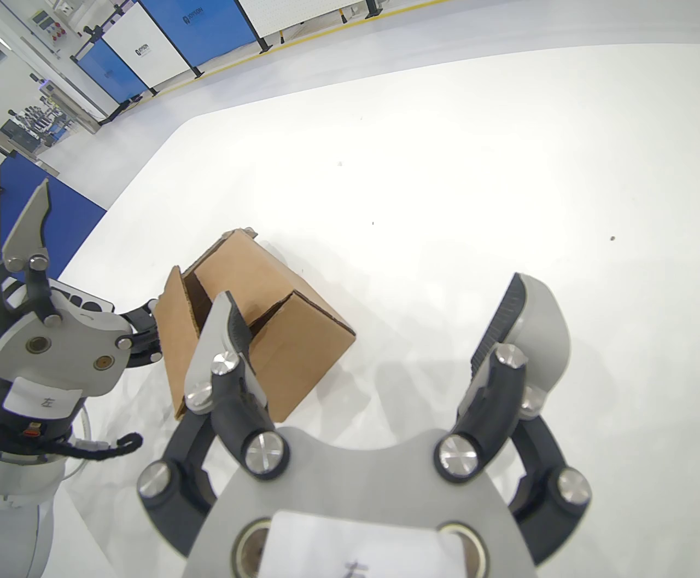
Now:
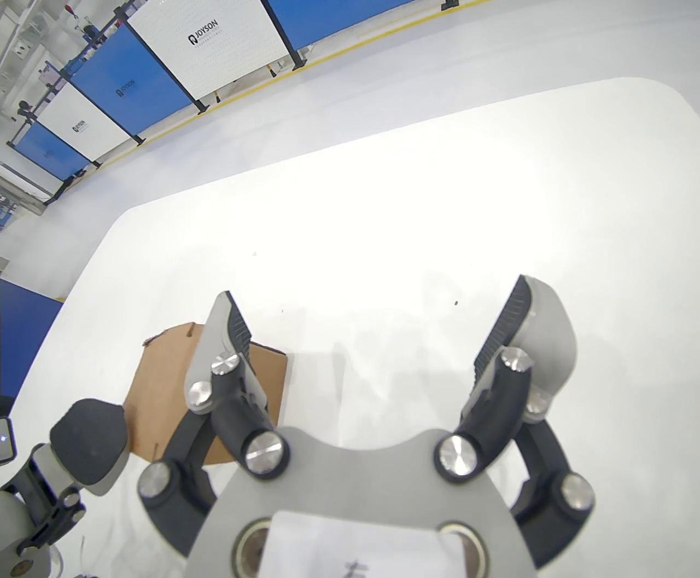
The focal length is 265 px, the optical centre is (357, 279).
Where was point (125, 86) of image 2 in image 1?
[192, 14]
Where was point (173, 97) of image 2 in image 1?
[239, 31]
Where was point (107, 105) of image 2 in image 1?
[171, 31]
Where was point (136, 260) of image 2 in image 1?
[198, 162]
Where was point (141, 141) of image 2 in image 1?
[199, 74]
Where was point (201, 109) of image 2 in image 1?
[264, 48]
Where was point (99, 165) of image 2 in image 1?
[156, 93]
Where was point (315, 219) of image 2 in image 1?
[418, 131]
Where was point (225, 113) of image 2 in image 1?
[287, 55]
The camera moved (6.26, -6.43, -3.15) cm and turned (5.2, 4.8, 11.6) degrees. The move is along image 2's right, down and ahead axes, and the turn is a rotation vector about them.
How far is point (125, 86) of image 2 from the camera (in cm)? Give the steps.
In image 1: (192, 14)
Lens distortion: too large to triangulate
Estimated depth ≈ 306.7 cm
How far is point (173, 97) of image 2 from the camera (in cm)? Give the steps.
In image 1: (239, 31)
Lens distortion: too large to triangulate
Estimated depth ≈ 324.9 cm
